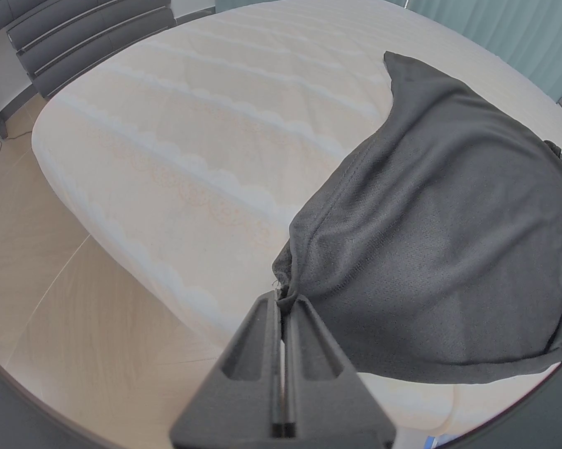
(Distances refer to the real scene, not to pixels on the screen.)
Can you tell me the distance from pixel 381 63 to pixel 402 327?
1.148ft

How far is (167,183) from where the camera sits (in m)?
0.145

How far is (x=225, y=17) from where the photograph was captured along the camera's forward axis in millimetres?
306

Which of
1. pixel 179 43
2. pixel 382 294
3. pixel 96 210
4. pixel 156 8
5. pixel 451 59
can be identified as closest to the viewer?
pixel 382 294

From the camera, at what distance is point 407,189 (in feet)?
0.445

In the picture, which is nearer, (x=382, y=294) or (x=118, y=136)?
(x=382, y=294)

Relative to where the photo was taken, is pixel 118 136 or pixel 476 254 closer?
pixel 476 254

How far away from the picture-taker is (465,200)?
0.138 m

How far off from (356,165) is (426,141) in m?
0.083

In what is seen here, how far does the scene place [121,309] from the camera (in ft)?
1.554

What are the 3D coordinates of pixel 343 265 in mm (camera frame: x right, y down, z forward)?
(34, 23, 118)

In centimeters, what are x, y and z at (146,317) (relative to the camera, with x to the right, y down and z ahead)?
(-33.1, 24.4, 47.5)

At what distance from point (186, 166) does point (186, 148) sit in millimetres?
19

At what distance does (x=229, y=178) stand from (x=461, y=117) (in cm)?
25.4

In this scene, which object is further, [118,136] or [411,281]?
[118,136]

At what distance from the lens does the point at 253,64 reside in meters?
0.221

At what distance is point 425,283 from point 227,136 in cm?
17.8

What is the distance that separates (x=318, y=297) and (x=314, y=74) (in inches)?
9.60

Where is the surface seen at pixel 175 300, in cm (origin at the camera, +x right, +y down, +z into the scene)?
(-6.8, 5.1, 13.1)

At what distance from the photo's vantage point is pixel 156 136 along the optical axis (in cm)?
16.0

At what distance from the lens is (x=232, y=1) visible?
1232 millimetres

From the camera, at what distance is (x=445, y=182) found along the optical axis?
0.144m

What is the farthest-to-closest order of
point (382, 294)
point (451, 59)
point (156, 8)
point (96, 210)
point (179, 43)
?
point (156, 8) → point (451, 59) → point (179, 43) → point (96, 210) → point (382, 294)
